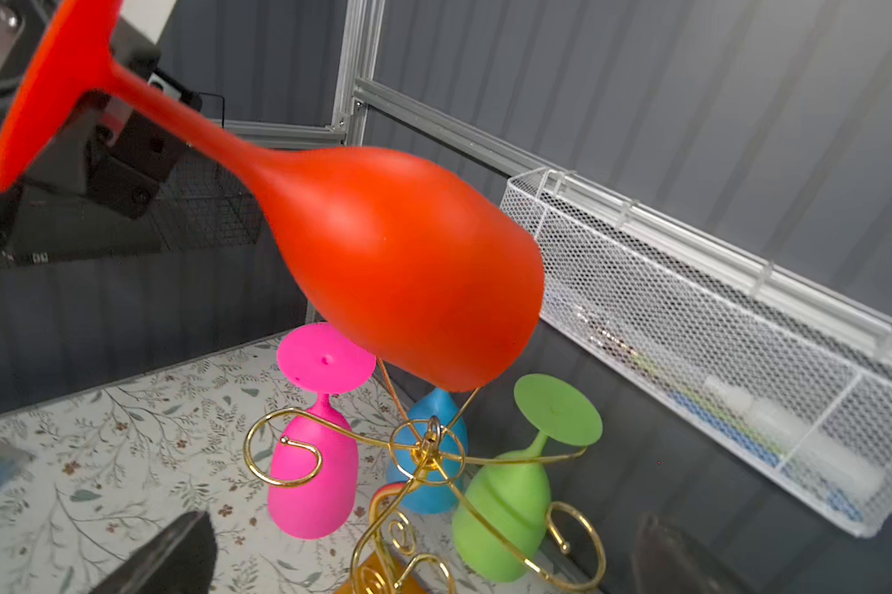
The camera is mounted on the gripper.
Question: lateral delta fingertips to the rack seen at <847, 429>
Measure in mm. Answer in JSON. Count right as positive.
Answer: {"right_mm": 311}

Question: Could you estimate how far the rack seen at <847, 429> is from the camera? Measure in mm. Answer in JSON.
Answer: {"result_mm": 317}

